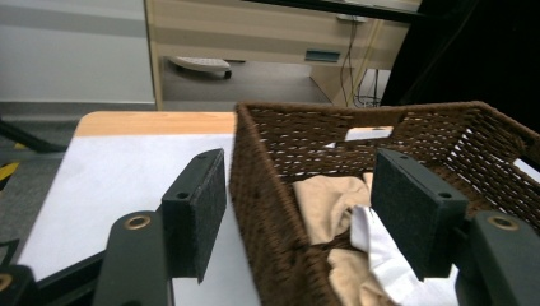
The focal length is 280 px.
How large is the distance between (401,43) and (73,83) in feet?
5.908

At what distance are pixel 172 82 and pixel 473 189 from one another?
5.863ft

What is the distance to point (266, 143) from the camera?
1.074 ft

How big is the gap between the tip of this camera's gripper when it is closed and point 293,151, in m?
0.233

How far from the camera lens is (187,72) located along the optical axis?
1.979m

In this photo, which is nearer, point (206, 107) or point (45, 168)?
point (45, 168)

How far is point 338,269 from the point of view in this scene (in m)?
0.276

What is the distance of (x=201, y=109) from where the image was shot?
1633 mm

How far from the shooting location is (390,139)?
39.2 centimetres

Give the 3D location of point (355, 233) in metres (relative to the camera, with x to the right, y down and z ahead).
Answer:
(0.087, 0.082, 0.282)

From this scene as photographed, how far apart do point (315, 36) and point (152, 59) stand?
856mm

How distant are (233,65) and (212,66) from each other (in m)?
0.341

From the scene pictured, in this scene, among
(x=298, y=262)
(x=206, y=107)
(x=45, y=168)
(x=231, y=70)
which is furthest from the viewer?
(x=231, y=70)

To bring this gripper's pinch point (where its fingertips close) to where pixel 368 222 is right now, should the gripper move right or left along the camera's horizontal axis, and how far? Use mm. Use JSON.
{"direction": "right", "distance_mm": 88}

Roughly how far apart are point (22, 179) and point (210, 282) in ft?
3.977

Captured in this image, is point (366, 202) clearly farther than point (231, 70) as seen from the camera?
No

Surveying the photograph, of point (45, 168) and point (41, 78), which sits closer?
point (45, 168)

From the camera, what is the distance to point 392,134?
38.9cm

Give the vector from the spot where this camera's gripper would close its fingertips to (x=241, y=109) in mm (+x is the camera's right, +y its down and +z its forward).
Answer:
(-38, -51, 160)

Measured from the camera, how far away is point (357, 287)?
0.267 meters

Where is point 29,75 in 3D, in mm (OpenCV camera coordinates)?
(-1083, -348, 1235)

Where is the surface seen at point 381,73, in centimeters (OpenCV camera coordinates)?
(76.4, -54.9, 189.6)

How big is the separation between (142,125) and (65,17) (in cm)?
106.9

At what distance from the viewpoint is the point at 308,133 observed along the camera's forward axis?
338 millimetres

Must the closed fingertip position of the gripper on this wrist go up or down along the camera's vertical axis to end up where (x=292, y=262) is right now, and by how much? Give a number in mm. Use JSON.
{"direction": "down", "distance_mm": 62}

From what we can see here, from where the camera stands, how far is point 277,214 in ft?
0.647

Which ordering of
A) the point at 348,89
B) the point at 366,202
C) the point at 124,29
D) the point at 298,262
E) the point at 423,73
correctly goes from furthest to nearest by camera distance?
1. the point at 348,89
2. the point at 423,73
3. the point at 124,29
4. the point at 366,202
5. the point at 298,262
